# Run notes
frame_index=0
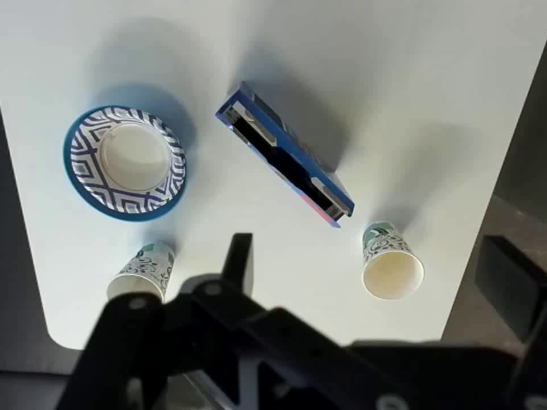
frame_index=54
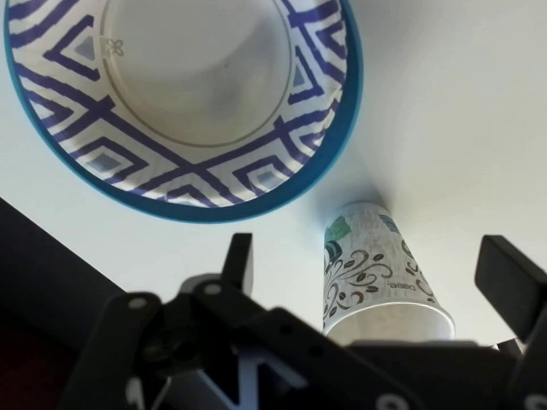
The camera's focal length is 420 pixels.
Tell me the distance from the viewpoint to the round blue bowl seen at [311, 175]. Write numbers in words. twenty-five centimetres
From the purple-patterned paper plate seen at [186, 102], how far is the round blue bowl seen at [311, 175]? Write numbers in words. eight centimetres
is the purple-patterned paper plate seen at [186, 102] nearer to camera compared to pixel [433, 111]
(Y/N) Y
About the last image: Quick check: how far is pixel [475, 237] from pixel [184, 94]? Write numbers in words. twenty-eight centimetres
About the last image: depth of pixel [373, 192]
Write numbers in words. thirty-four centimetres
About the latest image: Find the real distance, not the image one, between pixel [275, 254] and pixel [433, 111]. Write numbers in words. eighteen centimetres
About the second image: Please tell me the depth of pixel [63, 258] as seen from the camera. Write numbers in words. seventy-three centimetres
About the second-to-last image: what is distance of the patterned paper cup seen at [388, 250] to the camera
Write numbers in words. sixty centimetres
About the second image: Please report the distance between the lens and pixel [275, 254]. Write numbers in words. thirty-eight centimetres
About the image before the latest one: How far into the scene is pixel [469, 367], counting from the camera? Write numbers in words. nine centimetres
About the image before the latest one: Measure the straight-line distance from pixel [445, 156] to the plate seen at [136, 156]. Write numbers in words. forty-six centimetres
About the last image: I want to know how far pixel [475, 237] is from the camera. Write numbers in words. thirty-seven centimetres
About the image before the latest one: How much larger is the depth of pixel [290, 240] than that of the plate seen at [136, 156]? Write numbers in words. nine centimetres
